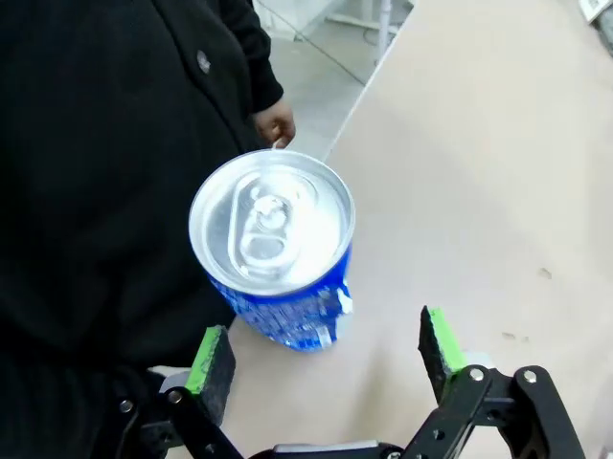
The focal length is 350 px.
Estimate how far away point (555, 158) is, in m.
0.256
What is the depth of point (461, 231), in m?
0.234
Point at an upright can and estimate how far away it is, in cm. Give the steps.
Pixel: (273, 250)
Edges: (192, 246), (351, 252)
Span in pixels = sqrt((351 - 192)^2 + (252 - 246)^2) = 159 px
Actual span ≈ 4.8 cm
Depth = focal length * actual span / span in pixels = 350 * 4.8 / 159 = 10.6 cm
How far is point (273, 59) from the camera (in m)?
1.684
